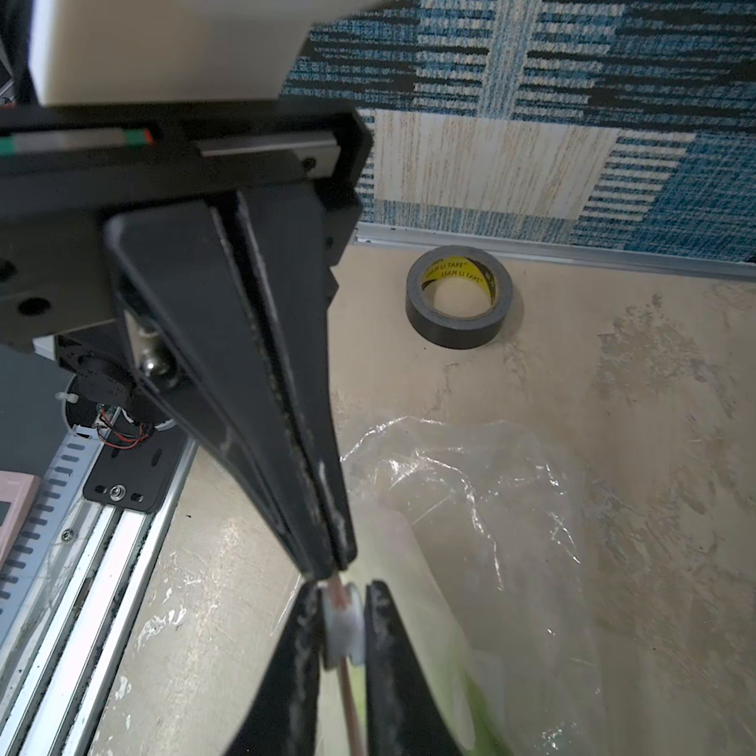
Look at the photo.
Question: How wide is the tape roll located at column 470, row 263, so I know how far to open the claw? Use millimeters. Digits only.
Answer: 105

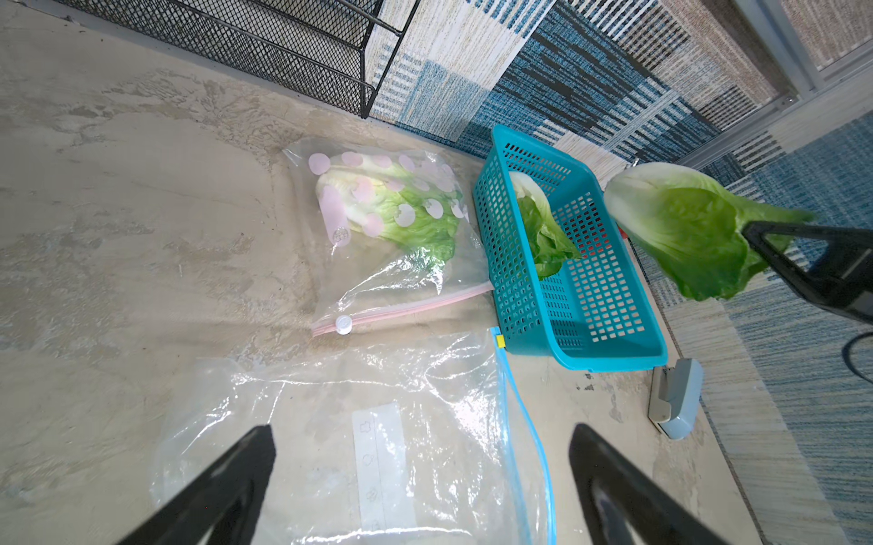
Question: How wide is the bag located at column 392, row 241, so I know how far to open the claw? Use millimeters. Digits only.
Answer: 197

